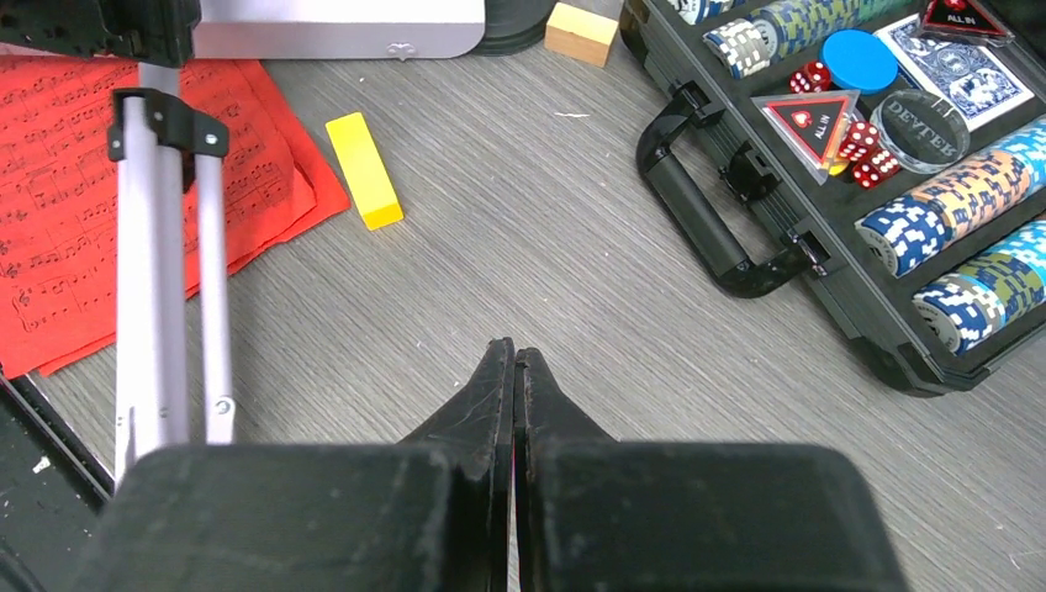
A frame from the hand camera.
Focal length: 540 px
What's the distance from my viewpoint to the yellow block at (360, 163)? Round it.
14 in.
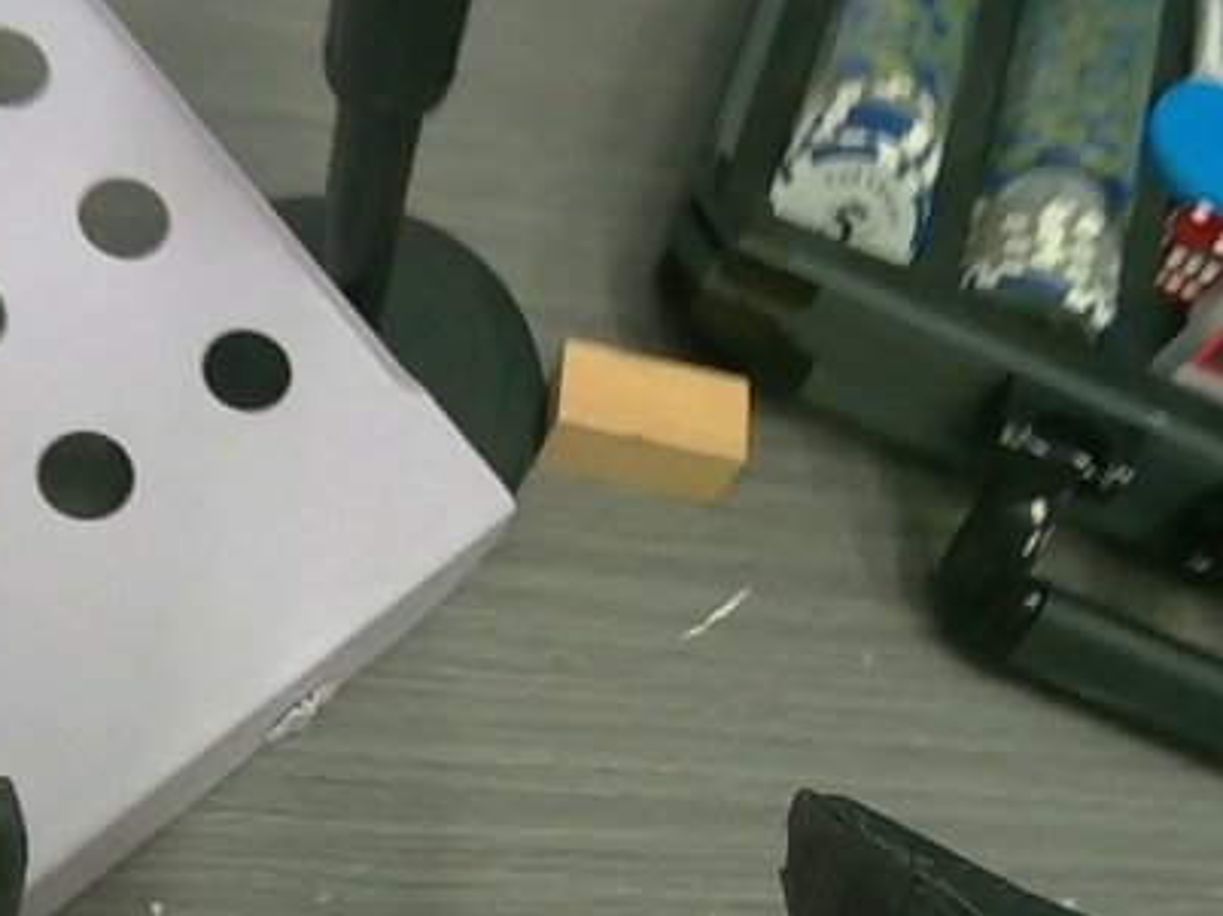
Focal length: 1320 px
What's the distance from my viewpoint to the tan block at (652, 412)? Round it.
13 in.
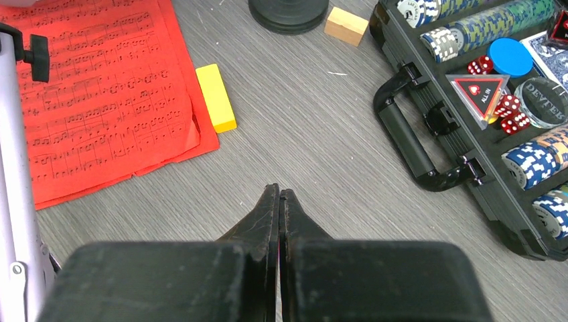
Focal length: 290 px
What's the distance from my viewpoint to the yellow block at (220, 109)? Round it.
13 in.
